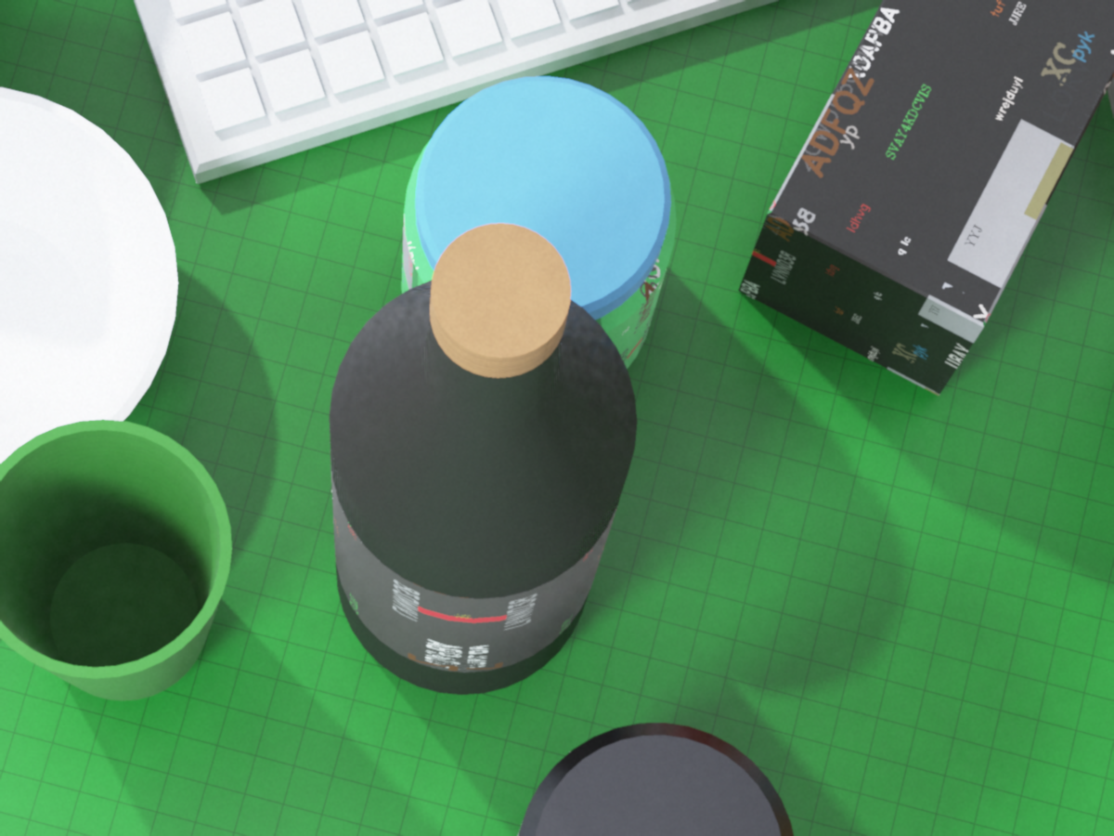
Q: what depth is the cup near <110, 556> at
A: 101.5 cm.
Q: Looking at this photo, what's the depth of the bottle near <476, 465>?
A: 80.1 cm.
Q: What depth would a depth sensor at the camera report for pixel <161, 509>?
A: 97.7 cm.
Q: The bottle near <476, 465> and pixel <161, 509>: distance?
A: 20.1 cm.
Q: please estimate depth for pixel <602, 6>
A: 105.2 cm.
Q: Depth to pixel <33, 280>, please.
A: 103.4 cm.
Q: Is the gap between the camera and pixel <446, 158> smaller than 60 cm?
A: Nope.
